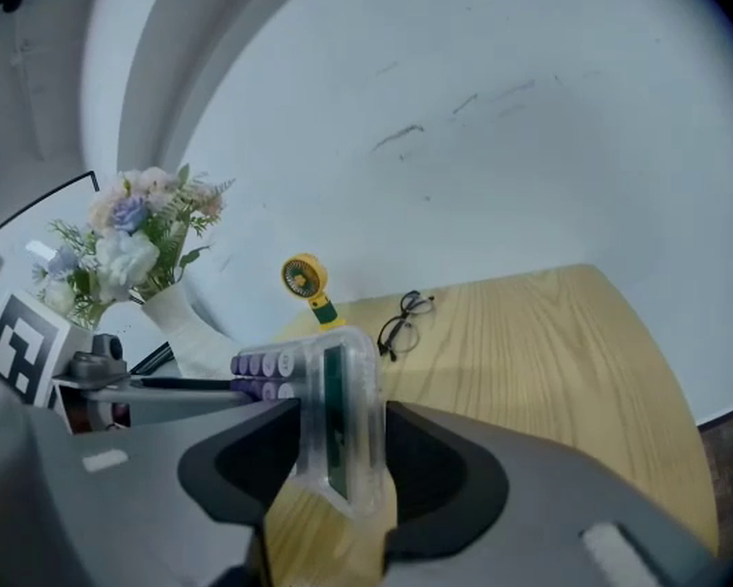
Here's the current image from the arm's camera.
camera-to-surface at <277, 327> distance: 618 mm
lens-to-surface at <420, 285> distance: 360 mm
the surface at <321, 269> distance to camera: 311 mm
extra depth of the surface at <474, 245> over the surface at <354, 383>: 207 mm
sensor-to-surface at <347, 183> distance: 319 mm
